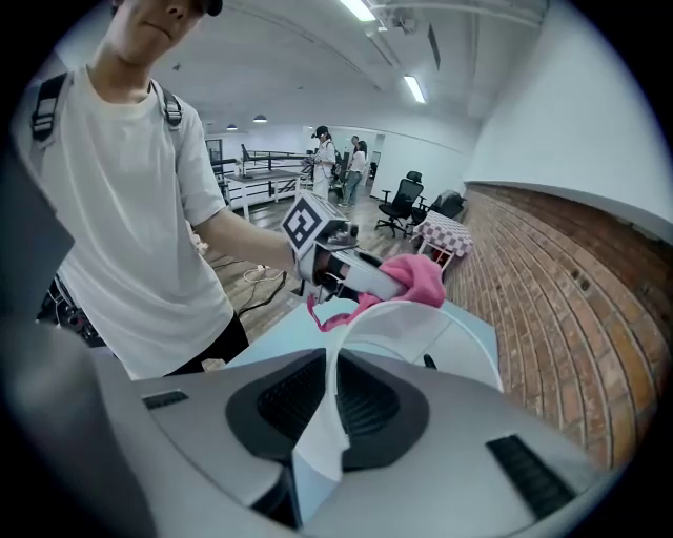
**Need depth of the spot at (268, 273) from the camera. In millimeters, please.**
Approximately 1678 millimeters

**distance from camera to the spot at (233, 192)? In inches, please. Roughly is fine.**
Approximately 107 inches

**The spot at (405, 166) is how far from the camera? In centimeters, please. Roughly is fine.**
Approximately 356 centimeters

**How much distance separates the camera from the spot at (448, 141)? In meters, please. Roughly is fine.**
Approximately 2.63 meters

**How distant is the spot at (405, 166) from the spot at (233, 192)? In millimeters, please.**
Approximately 4152 millimeters

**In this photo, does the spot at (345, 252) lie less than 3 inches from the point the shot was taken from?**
No

